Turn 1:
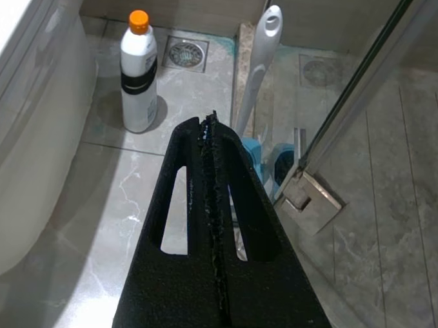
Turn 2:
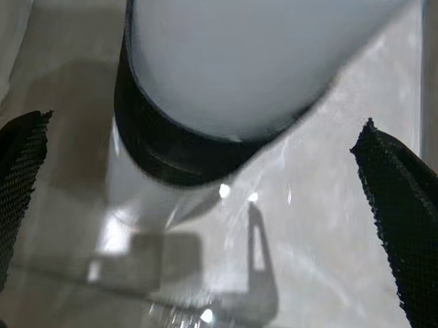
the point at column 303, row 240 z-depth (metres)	0.241
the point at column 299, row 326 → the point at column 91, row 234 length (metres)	0.121
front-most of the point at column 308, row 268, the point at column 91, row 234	point at column 91, row 234
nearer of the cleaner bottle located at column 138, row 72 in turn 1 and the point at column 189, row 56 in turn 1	cleaner bottle located at column 138, row 72 in turn 1
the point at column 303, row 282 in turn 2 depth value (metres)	0.237
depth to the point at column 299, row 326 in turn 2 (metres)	0.231
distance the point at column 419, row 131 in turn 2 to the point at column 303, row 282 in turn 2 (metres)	0.132
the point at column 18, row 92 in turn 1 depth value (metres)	0.386
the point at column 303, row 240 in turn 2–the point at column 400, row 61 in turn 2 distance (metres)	0.140
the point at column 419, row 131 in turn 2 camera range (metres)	0.291
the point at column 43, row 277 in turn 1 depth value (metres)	0.648
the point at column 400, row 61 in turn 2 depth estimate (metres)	0.289
